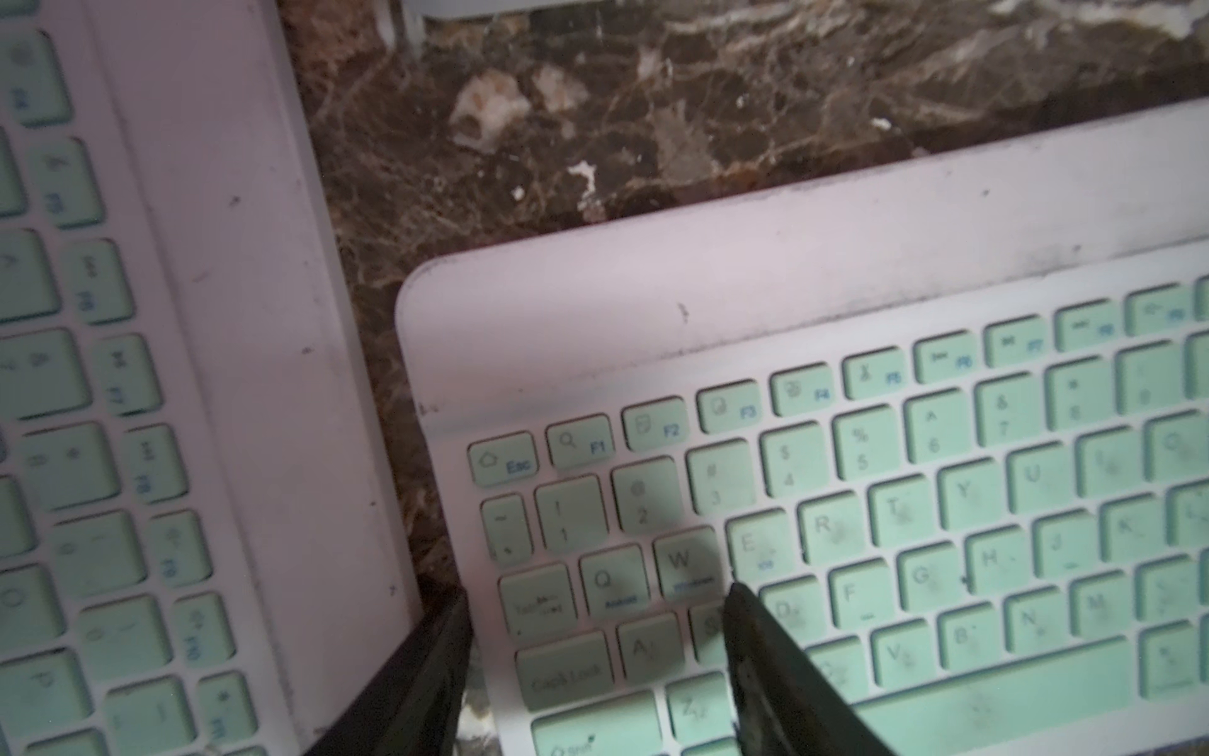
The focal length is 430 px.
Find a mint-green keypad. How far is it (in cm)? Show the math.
Position in the image: (119, 631)
Endpoints: (114, 603), (131, 674)
Span in the image = sqrt((131 - 114)^2 + (674 - 603)^2) = 73 px
True span: about 1.4 cm
Distance = focal length * true span / span in the image = 430 * 1.4 / 73 = 8.2 cm
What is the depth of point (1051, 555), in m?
0.102
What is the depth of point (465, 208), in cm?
8.8
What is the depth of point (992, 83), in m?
0.100
